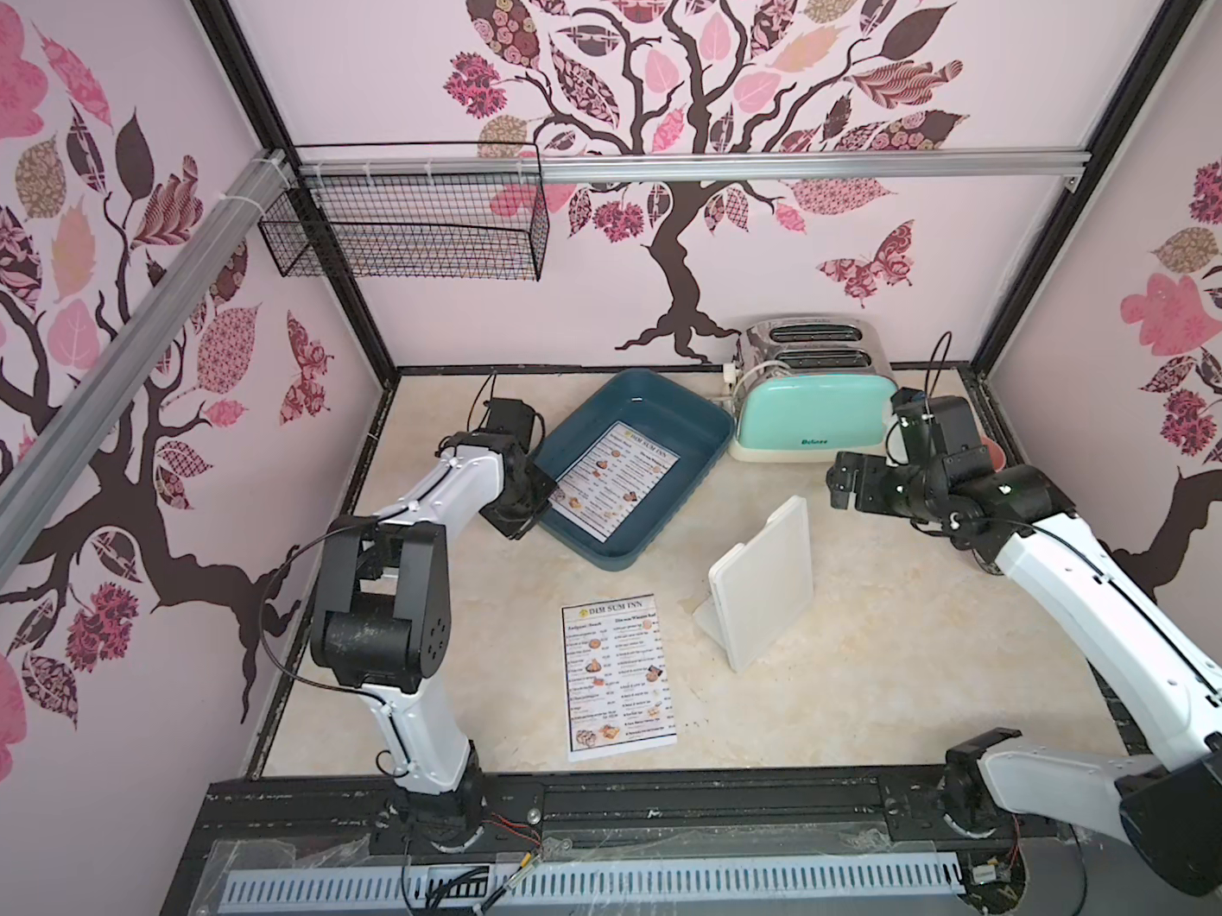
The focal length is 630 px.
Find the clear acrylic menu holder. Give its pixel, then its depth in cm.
(760, 588), 75.5 cm
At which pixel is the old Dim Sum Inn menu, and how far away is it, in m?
(616, 668), 0.871 m
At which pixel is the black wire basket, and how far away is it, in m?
(403, 214), 0.967 m
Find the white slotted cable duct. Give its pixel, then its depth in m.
(946, 871), 0.719 m
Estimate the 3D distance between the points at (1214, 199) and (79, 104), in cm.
124.9
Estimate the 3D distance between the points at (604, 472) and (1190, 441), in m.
0.82
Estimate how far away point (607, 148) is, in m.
0.94
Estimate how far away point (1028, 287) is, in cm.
110.5
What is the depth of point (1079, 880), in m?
0.71
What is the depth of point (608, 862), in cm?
72.0
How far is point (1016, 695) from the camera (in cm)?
85.2
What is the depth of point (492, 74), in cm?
85.8
